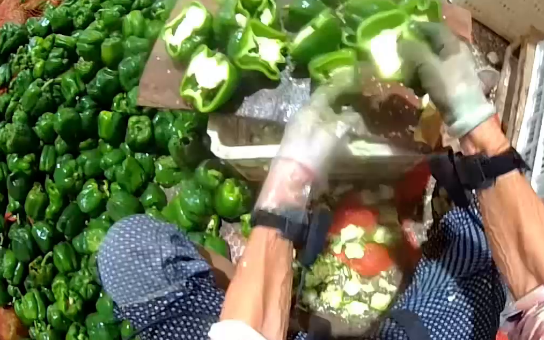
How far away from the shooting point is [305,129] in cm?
35.9

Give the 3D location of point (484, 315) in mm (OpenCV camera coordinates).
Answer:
(288, 210, 361)

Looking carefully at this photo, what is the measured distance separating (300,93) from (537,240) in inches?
13.86

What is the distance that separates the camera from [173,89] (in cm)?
49.4

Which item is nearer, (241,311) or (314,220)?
(241,311)

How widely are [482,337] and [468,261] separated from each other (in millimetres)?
120

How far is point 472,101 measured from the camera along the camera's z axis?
0.26 metres

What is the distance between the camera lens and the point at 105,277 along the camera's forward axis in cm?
32.7

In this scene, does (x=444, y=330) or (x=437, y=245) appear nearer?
(x=444, y=330)

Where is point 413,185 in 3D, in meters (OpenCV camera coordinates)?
(0.302, 0.031, 0.662)

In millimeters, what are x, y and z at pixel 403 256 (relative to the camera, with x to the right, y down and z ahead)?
(278, 188, 655)

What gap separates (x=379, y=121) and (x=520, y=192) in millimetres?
229

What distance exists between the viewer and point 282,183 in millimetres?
339

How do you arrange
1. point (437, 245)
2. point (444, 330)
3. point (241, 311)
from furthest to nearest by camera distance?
point (437, 245)
point (444, 330)
point (241, 311)

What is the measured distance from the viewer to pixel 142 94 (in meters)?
0.51

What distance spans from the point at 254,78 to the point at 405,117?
0.22 meters

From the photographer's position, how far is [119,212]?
66.0cm

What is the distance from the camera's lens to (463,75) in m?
0.26

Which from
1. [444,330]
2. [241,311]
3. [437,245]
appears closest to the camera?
[241,311]

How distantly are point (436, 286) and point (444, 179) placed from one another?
18.8 centimetres

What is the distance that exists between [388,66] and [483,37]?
2.467 feet

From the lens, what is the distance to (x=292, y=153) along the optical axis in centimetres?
35.2
